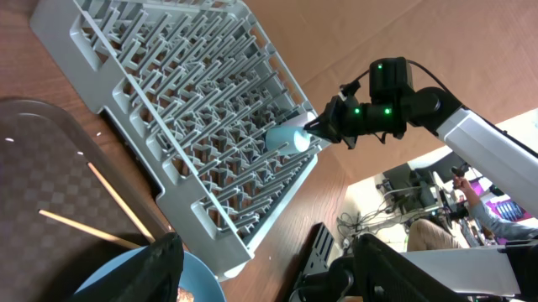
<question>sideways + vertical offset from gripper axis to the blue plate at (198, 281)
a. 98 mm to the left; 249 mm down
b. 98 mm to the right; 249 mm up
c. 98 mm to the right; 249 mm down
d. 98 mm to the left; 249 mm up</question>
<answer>a</answer>
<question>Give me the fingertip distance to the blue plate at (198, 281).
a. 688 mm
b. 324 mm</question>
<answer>b</answer>
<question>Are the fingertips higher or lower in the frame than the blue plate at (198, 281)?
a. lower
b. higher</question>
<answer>b</answer>
